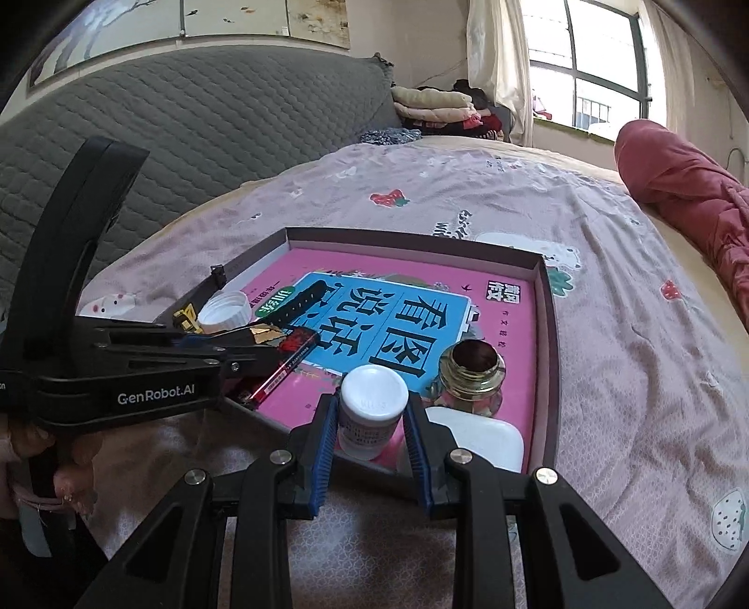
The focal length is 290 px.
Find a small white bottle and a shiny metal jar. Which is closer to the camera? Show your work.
Small white bottle: pixel (373, 392), depth ≈ 11.1 cm
Shiny metal jar: pixel (469, 379), depth ≈ 13.5 cm
Comparison: 11.1 < 13.5
Closer: small white bottle
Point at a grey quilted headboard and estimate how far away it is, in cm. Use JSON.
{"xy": [222, 117], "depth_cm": 60.3}
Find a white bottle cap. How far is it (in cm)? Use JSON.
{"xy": [227, 311], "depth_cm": 23.4}
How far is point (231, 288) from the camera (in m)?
0.282
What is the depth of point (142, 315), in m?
0.271
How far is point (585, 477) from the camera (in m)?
0.111
